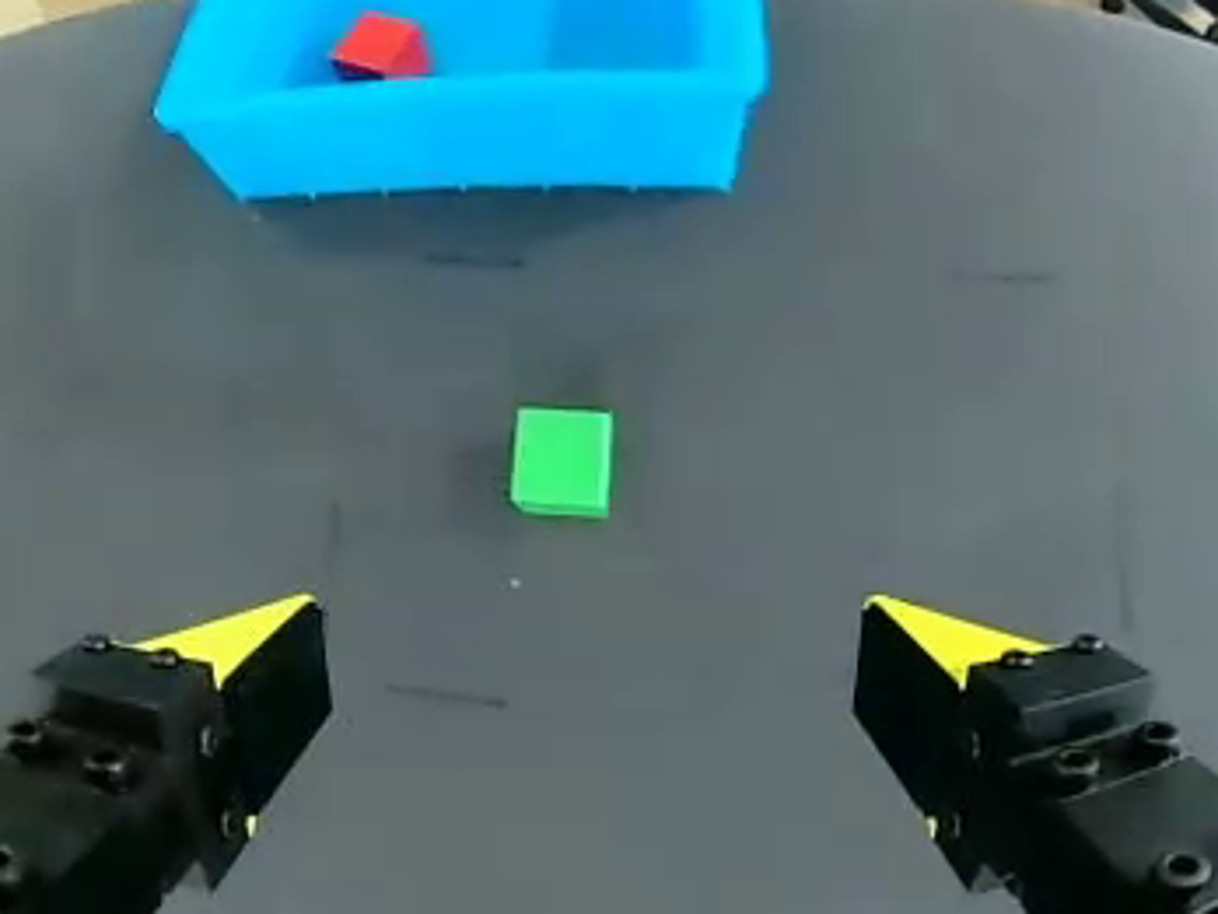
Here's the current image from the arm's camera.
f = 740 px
### Poking the red cube at pixel 376,50 so it moves away from the image's vertical centre line: left or right side?
right

### If the green cube at pixel 565,460 and the blue plastic box at pixel 495,141 were each packed in a box cut exactly to size, which box would the blue plastic box at pixel 495,141 go into, the smaller box or the bigger box?
the bigger box

### To get the green cube at pixel 565,460 sliding away from the red cube at pixel 376,50, which side of it do I hit, right or left, camera view?
left

### If the picture loses rows of pixels from its bottom, does the green cube at pixel 565,460 outlast the red cube at pixel 376,50?
no

### Cutting away the image from the bottom up, is the red cube at pixel 376,50 gone before the green cube at pixel 565,460?
no

